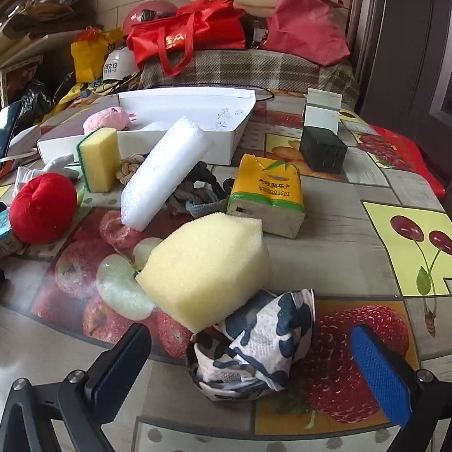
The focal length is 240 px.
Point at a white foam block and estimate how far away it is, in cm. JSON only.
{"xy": [185, 143], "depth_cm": 14.2}
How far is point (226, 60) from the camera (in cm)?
56.6
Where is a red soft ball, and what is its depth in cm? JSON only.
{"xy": [49, 215], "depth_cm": 13.5}
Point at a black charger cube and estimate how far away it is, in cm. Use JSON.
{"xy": [323, 150], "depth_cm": 23.9}
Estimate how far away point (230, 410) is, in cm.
9.8
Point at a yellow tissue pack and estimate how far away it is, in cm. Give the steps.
Pixel: (267, 192)
Edge pixels: (233, 186), (303, 204)
Apparent size = √((303 - 233)² + (204 - 186)²) = 72 px
Actual size ≈ 4.9 cm
Distance = focal length × actual size / apparent size = 240 × 4.9 / 72 = 16.3 cm
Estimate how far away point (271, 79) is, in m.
0.594
